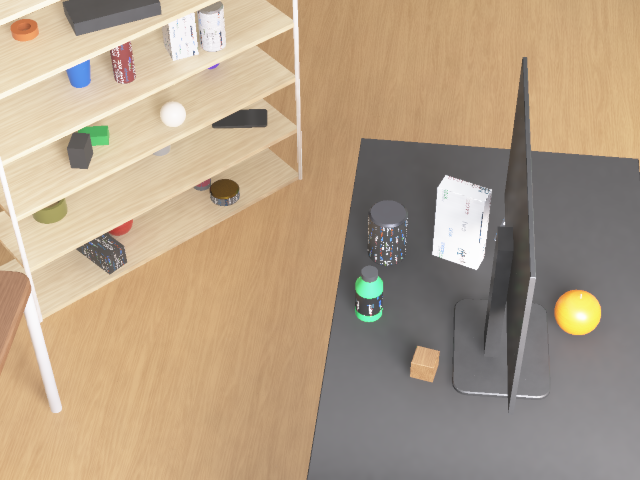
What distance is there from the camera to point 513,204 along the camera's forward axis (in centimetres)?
204.6

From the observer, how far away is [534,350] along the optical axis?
217.3cm

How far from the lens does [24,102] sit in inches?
116.24

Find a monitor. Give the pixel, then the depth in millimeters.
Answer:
[509, 290], 2022 millimeters

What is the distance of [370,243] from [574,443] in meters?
0.54

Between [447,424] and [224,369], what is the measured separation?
109.1cm

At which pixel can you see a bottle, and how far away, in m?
(369,295), 2.188 m

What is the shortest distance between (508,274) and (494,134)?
5.700 ft

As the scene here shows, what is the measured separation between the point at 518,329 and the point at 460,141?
6.264 feet

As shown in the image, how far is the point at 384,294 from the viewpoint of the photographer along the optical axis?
2.29 meters

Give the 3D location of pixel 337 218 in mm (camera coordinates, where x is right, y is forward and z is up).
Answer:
(49, 3444, 61)

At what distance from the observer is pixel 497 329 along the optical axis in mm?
2110

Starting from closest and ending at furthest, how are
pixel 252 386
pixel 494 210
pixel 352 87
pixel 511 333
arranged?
pixel 511 333, pixel 494 210, pixel 252 386, pixel 352 87

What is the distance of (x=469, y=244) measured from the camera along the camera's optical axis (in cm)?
229.0

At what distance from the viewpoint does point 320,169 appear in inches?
141.35

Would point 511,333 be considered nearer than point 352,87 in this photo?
Yes

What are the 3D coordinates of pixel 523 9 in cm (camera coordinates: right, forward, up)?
(69.2, 415.3, 78.4)

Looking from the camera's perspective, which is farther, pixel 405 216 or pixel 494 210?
pixel 494 210

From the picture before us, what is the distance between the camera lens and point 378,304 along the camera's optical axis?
2214mm
